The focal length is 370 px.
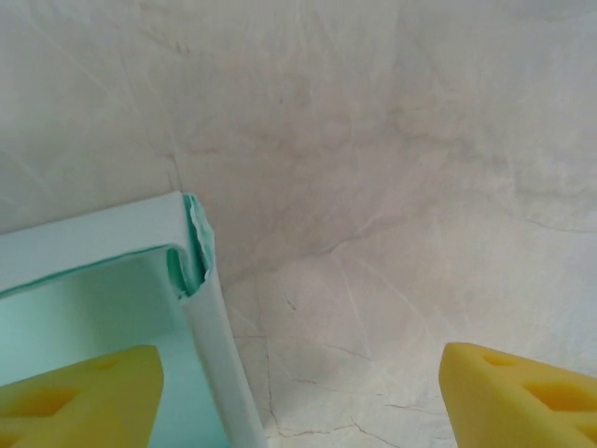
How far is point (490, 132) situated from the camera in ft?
0.391

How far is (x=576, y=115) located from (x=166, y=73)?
0.456 feet

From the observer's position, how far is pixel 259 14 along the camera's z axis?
8.2cm

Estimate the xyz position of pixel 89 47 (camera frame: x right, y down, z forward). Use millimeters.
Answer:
(-42, -36, 73)

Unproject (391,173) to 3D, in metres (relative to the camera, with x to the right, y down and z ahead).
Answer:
(0.030, -0.016, 0.112)

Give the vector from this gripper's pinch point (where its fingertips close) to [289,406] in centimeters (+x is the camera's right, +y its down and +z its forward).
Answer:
(-0.3, 3.3, 4.5)

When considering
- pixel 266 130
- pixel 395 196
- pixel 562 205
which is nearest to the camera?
pixel 266 130

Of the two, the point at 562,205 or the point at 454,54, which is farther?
the point at 562,205

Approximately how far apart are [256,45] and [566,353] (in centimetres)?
22.8

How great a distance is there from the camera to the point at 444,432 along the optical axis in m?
0.188

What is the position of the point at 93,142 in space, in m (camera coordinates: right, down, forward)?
(-0.044, -0.018, 0.080)

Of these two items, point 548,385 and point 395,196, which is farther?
point 395,196

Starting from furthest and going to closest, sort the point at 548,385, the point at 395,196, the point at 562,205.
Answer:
the point at 562,205
the point at 395,196
the point at 548,385

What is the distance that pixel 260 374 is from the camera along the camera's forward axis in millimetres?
126

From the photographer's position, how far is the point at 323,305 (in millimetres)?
123

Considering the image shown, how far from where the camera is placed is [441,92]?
10.7cm

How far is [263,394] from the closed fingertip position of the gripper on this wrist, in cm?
4.7

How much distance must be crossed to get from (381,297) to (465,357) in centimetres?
5.2

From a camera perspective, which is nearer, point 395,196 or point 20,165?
point 20,165

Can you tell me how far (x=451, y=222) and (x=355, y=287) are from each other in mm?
41

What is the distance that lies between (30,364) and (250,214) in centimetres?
7.0

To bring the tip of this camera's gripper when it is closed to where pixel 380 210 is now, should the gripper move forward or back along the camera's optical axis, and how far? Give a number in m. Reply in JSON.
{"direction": "forward", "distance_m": 0.023}

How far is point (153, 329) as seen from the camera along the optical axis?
10.3 centimetres

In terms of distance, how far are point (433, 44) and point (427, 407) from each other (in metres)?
0.157

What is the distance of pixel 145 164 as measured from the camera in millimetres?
86

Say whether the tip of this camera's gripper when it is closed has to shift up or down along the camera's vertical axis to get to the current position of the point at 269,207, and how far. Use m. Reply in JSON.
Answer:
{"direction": "up", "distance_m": 0.040}

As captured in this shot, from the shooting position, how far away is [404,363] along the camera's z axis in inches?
6.00
